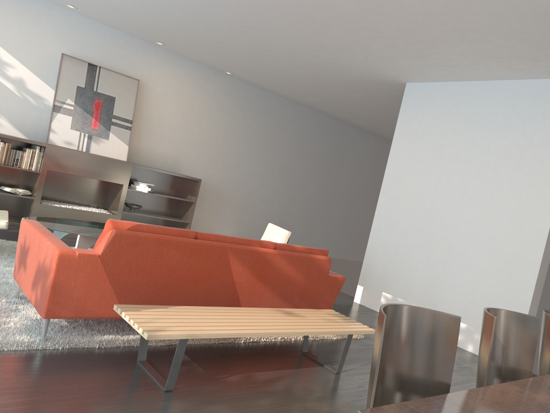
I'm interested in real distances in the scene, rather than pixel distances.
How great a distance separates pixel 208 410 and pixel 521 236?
4.04 meters

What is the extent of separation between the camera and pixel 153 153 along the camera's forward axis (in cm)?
820

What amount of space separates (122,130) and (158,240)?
4.84 metres

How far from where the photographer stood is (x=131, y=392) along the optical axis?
2631 millimetres

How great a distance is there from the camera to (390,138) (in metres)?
11.6

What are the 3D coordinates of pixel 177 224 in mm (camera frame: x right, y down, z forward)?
(-1717, 390, 8387)

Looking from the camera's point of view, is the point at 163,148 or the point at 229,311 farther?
the point at 163,148

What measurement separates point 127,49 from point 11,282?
15.9 ft

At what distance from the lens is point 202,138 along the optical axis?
28.7 ft

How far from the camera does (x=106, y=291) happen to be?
306 centimetres

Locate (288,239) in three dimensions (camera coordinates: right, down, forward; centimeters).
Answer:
(16, 45, 575)

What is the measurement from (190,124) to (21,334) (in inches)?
236

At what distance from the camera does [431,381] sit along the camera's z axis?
178cm

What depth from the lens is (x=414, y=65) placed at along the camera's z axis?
5845 millimetres

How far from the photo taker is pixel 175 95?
8270 mm

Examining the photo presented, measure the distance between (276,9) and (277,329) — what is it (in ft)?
11.4

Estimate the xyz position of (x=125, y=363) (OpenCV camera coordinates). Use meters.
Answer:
(-0.93, 1.01, 2.98)

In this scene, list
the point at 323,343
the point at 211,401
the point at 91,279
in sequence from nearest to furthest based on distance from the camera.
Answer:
the point at 211,401
the point at 91,279
the point at 323,343

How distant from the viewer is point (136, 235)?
3.04 metres

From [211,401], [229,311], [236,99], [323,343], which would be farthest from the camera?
[236,99]

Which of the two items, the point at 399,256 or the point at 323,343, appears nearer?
the point at 323,343

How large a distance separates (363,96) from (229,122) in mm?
2593

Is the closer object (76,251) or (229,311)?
(76,251)
